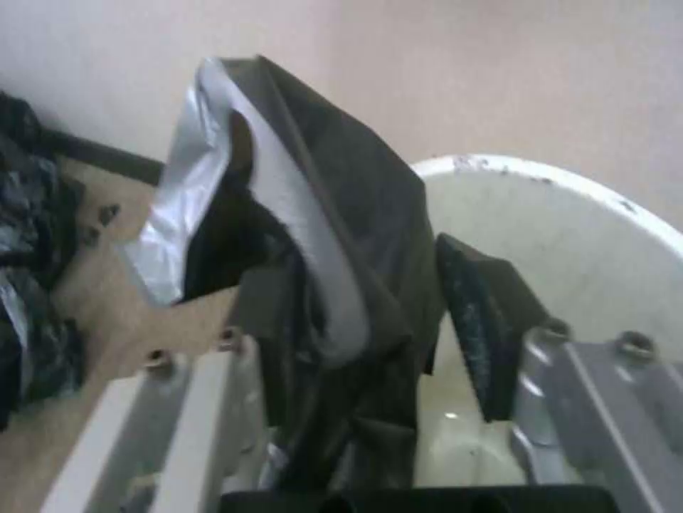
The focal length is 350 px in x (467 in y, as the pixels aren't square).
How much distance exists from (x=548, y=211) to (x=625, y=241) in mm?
44

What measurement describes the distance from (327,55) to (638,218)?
30.2 centimetres

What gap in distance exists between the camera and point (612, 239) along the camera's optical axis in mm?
213

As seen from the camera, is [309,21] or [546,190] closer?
[546,190]

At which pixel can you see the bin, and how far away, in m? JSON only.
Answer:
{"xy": [569, 234], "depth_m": 0.232}

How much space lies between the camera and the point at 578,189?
211 millimetres

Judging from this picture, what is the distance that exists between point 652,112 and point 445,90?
171mm

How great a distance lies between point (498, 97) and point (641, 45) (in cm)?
10.5

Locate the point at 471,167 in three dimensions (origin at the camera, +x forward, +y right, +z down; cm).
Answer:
(23.4, 8.8, -4.6)

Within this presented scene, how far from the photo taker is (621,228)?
8.06 inches

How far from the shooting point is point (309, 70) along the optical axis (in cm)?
40.0

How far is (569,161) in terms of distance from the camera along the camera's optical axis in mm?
337

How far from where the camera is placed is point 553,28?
0.914 ft

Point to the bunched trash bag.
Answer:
(341,234)

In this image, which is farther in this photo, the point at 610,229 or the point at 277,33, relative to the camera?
the point at 277,33

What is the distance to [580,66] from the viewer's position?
11.28 inches

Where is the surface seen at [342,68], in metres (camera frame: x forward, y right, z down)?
(0.382, 0.000, -0.157)

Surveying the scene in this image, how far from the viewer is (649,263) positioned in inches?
8.01
